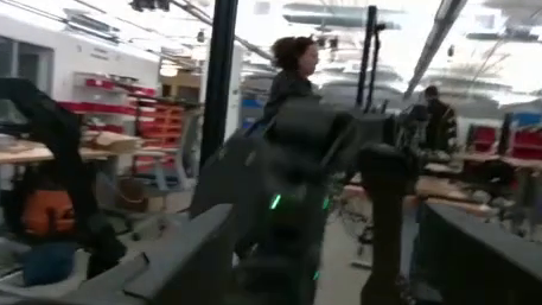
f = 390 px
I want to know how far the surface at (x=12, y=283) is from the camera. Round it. 2.3 m.
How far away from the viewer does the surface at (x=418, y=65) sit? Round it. 4.5 m.
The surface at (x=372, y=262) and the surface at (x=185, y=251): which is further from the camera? The surface at (x=372, y=262).
